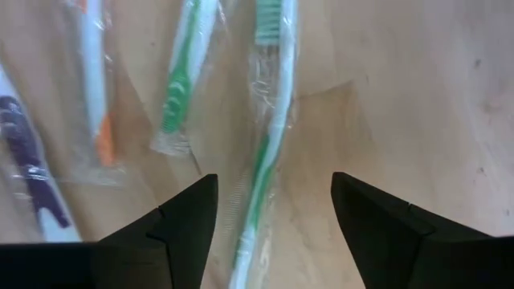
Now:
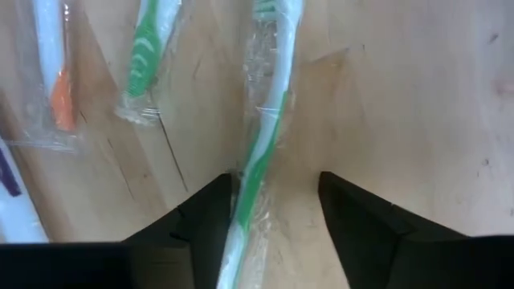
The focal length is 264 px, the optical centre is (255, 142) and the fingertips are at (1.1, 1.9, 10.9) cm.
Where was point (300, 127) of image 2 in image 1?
[314, 148]
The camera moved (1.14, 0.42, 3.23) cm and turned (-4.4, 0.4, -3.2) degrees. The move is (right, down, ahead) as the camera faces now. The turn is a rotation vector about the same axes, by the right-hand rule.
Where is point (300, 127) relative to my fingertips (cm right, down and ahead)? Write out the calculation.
In image 1: (314, 148)
Lens distortion: small
Corrected for the turn = (314, 148) rotated by (4.4, -0.4, 3.2) degrees = (312, 131)
Disparity in x = 312 − 300 = 12 px
Pixels from centre = 312 − 255 = 57 px
Depth = (focal length × move right − pixels from centre × move ahead) / disparity = (264 × 1.14 − 57 × 3.23) / 12 = (300.96 − 184.11) / 12 = 116.85 / 12 = 9.7 cm
Right of the camera = (x − centre x) × depth / focal length = (300 − 255) × 9.7 / 264 = 1.7 cm
Down from the camera = (y − centre y) × depth / focal length = (127 − 142) × 9.7 / 264 = -0.6 cm
From the fingertips = (right, down, depth) − fingertips = (1.7, -0.6, 9.7) − (1.1, 1.9, 10.9) = (0.6, -2.5, -1.2) cm
Between the fingers? no
